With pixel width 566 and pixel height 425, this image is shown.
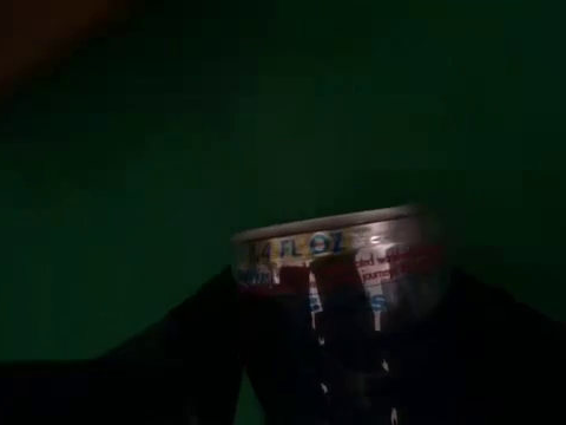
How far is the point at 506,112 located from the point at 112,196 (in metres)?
0.148

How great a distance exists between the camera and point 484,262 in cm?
12.5

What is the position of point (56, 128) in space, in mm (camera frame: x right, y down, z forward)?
(-93, -35, 161)

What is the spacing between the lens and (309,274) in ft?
0.268

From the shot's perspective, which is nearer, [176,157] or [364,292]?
[364,292]

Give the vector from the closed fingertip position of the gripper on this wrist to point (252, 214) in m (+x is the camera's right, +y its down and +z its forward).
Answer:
(-0.026, -0.018, 0.033)

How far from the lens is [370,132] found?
13.5 centimetres

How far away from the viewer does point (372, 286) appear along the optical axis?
0.263ft

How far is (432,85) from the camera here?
132 millimetres

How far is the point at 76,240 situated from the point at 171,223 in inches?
1.66

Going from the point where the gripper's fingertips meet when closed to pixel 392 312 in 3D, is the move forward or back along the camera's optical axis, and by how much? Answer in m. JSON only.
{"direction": "back", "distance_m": 0.028}

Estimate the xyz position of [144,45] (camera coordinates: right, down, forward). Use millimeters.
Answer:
(-55, -66, 154)

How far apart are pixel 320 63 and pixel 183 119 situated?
0.056m

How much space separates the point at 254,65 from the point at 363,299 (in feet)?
0.333

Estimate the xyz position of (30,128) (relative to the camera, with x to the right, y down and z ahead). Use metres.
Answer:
(-0.106, -0.035, 0.163)

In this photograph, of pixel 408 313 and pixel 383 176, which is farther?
pixel 383 176

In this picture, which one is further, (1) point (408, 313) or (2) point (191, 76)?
(2) point (191, 76)

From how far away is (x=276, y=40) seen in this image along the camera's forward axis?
14.4 cm

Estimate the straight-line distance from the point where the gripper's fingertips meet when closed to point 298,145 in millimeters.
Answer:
54

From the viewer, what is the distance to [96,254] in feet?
0.505

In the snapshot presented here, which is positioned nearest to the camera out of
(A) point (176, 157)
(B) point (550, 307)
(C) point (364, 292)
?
(C) point (364, 292)

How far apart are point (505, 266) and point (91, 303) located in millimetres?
153

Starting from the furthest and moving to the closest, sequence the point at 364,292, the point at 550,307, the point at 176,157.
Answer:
the point at 176,157 → the point at 550,307 → the point at 364,292

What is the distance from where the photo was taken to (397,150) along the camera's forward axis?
0.133 metres

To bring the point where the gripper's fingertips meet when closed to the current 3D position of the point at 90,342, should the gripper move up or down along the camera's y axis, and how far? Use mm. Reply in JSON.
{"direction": "down", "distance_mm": 32}

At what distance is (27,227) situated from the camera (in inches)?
6.34

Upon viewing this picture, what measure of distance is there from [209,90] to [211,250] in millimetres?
61
